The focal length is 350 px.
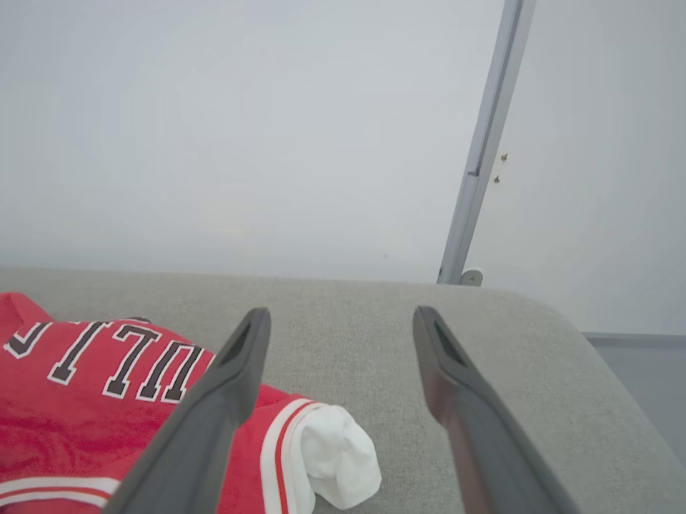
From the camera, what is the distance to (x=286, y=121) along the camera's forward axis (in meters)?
0.50

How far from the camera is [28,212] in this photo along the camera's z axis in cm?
55.1

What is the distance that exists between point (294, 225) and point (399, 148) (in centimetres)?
20.9

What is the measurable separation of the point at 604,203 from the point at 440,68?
404 mm

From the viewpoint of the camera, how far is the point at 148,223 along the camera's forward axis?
57.5 cm

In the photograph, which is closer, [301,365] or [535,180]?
[301,365]

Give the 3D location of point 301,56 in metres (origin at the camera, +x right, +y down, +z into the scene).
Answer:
(-0.054, -0.264, 0.460)

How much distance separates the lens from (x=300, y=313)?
0.40 m

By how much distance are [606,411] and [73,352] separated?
0.45 metres

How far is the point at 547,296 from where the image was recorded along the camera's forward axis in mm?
738

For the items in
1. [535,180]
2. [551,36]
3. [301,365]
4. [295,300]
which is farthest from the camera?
[535,180]

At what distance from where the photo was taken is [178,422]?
7.5 cm

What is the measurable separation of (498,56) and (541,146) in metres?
0.17

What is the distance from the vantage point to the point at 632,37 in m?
0.50

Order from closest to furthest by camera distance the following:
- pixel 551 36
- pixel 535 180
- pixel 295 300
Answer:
pixel 295 300 < pixel 551 36 < pixel 535 180

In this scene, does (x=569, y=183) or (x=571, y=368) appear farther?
(x=569, y=183)

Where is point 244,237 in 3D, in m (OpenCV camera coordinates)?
(-0.168, -0.033, 0.598)

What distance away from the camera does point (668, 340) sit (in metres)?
0.81

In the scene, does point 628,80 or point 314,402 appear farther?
point 628,80

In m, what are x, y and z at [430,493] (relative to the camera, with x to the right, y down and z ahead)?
(0.061, 0.166, 0.247)

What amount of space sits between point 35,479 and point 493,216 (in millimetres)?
667

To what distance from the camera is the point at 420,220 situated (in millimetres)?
600

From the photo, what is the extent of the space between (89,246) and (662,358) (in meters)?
1.23
